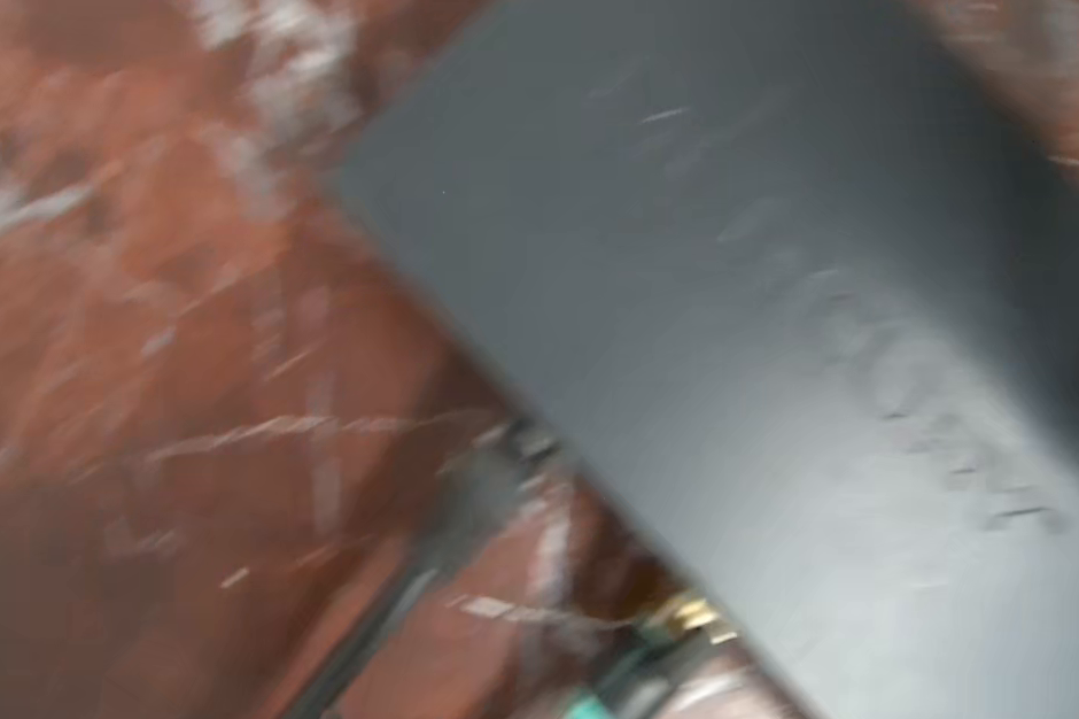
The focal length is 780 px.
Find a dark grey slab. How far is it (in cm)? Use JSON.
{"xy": [849, 347], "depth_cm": 13.6}
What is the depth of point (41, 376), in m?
0.15
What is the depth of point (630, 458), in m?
0.13
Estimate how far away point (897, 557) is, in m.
0.13
